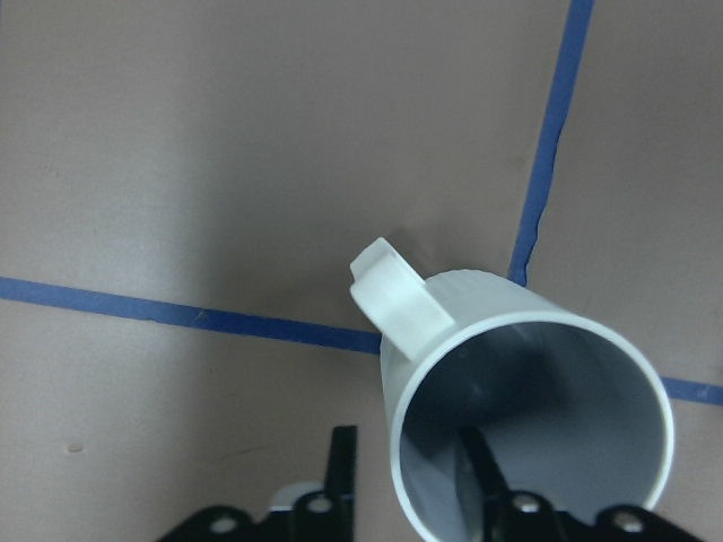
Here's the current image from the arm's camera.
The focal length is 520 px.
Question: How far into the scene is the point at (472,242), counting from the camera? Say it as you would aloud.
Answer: Ten inches

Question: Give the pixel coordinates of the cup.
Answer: (531,339)

